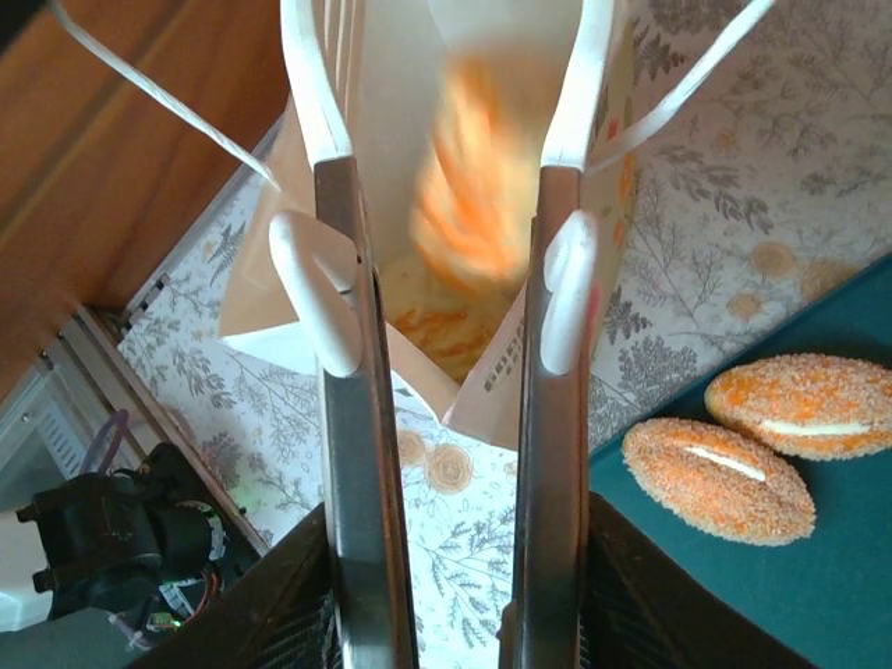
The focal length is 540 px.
Prompt: If someone crossed the crumb-coated roll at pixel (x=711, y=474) over to the gripper's opposite side, would it move right or left as seen by the camera?
Response: Left

Prompt: When the crumb-coated roll is dragged toward the photo's centre, which side of it leads, left or right?
Response: Left

Prompt: If air were blown at the teal tray at pixel (x=818, y=591) from the photo's middle outward, which way would the teal tray at pixel (x=818, y=591) be pushed, right or left?
Response: Right

